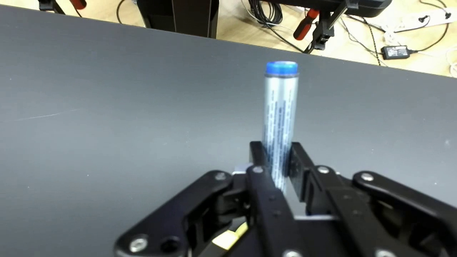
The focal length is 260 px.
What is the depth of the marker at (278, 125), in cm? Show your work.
Physical size ≈ 1.8 cm
Endpoints: (264, 125), (293, 126)
Size in the image = √((293 - 264)² + (126 - 125)²) = 29 px
Depth = focal length · physical size / size in the image = 260 · 1.8 / 29 = 16.1 cm
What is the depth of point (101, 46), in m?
0.386
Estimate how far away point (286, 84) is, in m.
0.147
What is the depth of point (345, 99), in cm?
41.6
